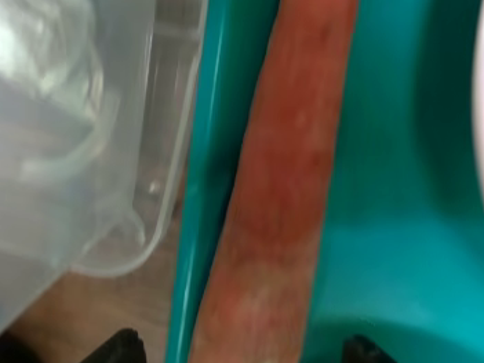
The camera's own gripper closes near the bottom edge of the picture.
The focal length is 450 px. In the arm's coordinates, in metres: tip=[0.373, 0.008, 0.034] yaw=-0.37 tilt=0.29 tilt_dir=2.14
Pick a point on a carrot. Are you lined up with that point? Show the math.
Carrot: at (247, 344)
Where the gripper would land: (250, 326)
Gap right in the picture ~ 0.000 m
Gap up in the picture ~ -0.004 m
Picture right, in the arm's axes = (cos(yaw), sin(yaw)) = (cos(-0.37), sin(-0.37)) = (0.932, -0.362)
Picture up, in the arm's axes = (-sin(yaw), cos(yaw)) = (0.362, 0.932)
Move = gap right * picture right + gap up * picture up = 0.000 * (0.932, -0.362) + (-0.004) * (0.362, 0.932) = (-0.001, -0.004) m
Target = tip + move = (0.373, 0.008) + (-0.001, -0.004) = (0.372, 0.004) m
Length of the move = sqrt((-0.001)**2 + (-0.004)**2) = 0.004 m
Lined up (within 0.02 m)? 0.004 < 0.02, so yes
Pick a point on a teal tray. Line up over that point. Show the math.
Teal tray: at (415, 289)
Where the gripper would land: (250, 326)
Gap right in the picture ~ 0.040 m
Gap up in the picture ~ 0.001 m
Picture right, in the arm's axes = (cos(yaw), sin(yaw)) = (cos(-0.37), sin(-0.37)) = (0.932, -0.362)
Picture up, in the arm's axes = (-sin(yaw), cos(yaw)) = (0.362, 0.932)
Move = gap right * picture right + gap up * picture up = 0.040 * (0.932, -0.362) + 0.001 * (0.362, 0.932) = (0.038, -0.014) m
Target = tip + move = (0.373, 0.008) + (0.038, -0.014) = (0.411, -0.006) m
Length of the move = sqrt(0.038**2 + (-0.014)**2) = 0.040 m
Lined up to begin with (within 0.02 m)? 0.040 >= 0.02, so no
